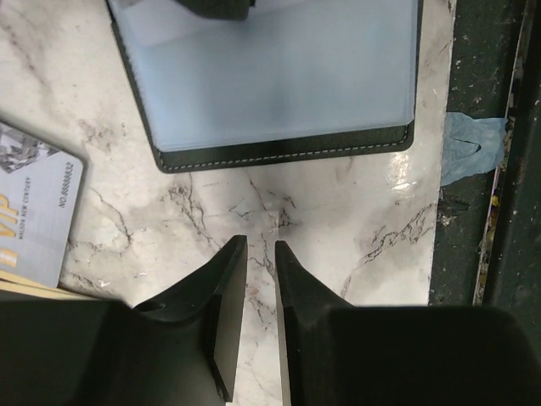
Prompt: Is the camera closer to the spot at (329, 146) than to the spot at (217, 312)?
Response: nope

Prompt: Give the depth of the spot at (233, 312) relative to the camera. Round it.
Response: around 0.10 metres

Prompt: Estimate depth: the spot at (70, 68). Round it.
Response: around 0.13 metres

Prompt: How far into the scene is the spot at (109, 66), counting from the camera? Round it.
Response: around 0.13 metres

